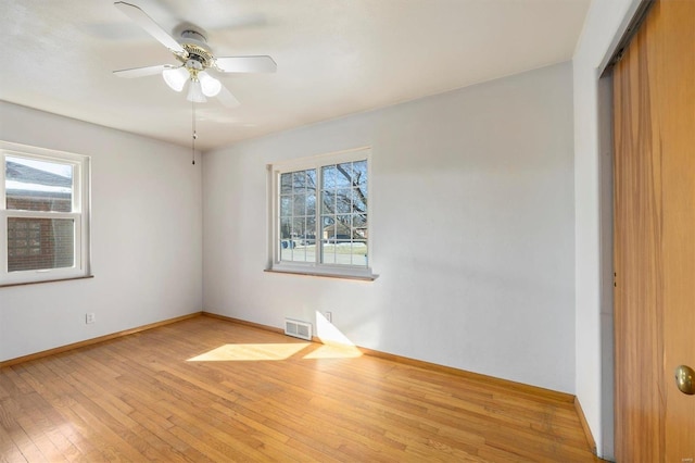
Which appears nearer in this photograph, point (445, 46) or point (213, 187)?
point (445, 46)

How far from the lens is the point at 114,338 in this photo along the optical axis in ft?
11.6

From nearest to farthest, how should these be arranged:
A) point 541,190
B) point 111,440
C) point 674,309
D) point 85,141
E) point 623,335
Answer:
point 674,309 < point 623,335 < point 111,440 < point 541,190 < point 85,141

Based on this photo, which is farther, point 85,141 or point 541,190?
point 85,141

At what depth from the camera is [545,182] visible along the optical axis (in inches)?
89.0

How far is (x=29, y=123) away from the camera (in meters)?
2.93

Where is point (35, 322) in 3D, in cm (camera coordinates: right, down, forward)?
(-320, 93, 300)

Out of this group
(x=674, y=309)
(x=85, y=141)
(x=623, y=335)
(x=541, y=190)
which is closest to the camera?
(x=674, y=309)

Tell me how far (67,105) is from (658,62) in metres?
4.33

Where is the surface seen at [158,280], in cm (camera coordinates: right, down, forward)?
(-261, 68, 402)

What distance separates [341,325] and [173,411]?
168cm

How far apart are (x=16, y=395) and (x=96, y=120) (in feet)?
8.88

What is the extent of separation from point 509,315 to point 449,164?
138 cm

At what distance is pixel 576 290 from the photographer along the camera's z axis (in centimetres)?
214

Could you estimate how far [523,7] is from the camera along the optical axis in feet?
5.48

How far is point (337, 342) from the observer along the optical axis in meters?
3.29

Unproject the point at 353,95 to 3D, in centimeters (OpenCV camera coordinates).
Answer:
(6, -128, 274)

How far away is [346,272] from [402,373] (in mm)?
1196

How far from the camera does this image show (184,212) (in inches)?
171

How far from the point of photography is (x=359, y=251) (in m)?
3.30

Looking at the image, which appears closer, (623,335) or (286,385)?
(623,335)

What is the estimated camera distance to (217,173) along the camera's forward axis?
4398 millimetres

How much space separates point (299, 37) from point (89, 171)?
309cm
